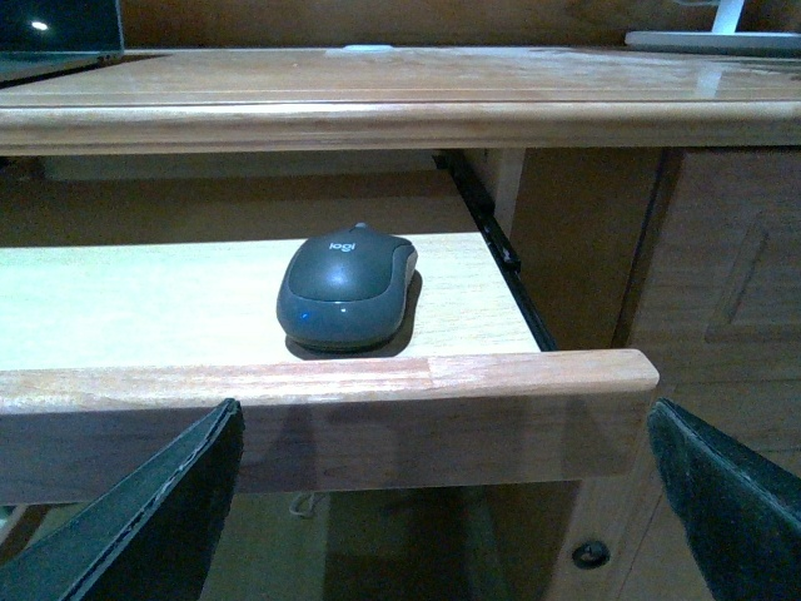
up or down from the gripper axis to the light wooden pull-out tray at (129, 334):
Down.
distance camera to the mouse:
22.0 centimeters.
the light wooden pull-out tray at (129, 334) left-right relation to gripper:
Left.
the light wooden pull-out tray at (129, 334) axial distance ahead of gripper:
11.9 centimeters.
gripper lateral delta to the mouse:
3.3 centimeters to the left.
